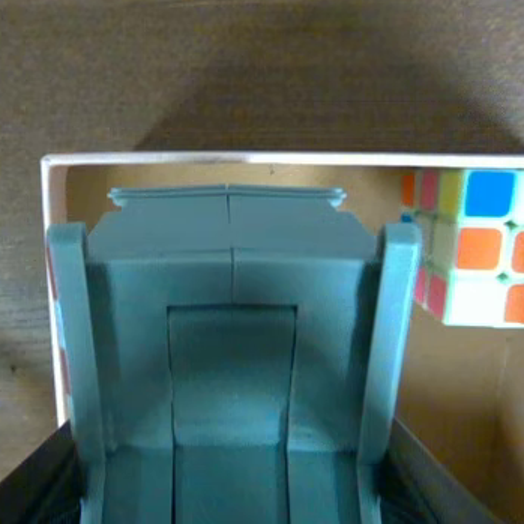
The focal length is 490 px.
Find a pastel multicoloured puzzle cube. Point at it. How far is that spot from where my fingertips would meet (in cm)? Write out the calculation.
Where the fingertips would meet: at (212, 430), depth ≈ 9.5 cm
Pastel multicoloured puzzle cube: at (520, 225), depth ≈ 16.8 cm
Ahead = object depth - fingertip depth = 16.8 - 9.5 = 7.3 cm
Right of the fingertips ≈ 10.7 cm
Down from the fingertips ≈ -4.4 cm
Straight-line distance = √(ahead² + right² + down²) = √(7.3² + 10.7² + (-4.4)²) = 13.7 cm
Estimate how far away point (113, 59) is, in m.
0.218
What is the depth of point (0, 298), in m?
0.244
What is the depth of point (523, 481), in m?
0.217
